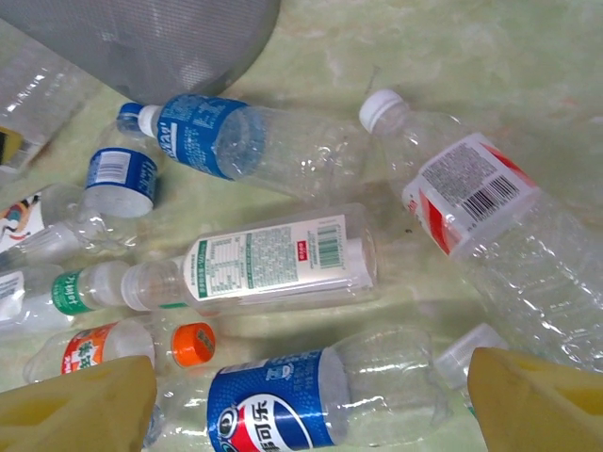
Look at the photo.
depth to the red-and-white labelled bottle at (471, 197) - 20 centimetres
range to the spot at (123, 324) - 29 centimetres
the orange cap at (194, 344) camera depth - 26 centimetres
the Pepsi bottle at (284, 404)-to-spot at (190, 134) depth gap - 7 centimetres
